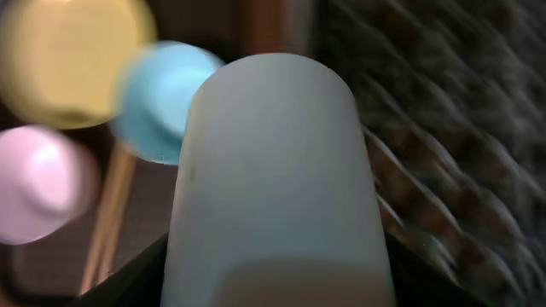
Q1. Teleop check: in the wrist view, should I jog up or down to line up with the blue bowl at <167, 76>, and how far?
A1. 23 mm up

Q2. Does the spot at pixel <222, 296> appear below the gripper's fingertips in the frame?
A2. yes

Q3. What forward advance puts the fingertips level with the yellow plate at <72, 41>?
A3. 285 mm

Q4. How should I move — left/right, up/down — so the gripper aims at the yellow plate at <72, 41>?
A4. 242 mm left, 56 mm up

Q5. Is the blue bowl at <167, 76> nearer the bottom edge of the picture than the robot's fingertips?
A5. no

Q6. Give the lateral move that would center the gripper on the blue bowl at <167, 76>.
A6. 110 mm left

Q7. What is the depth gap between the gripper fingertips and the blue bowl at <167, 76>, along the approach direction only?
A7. 226 mm

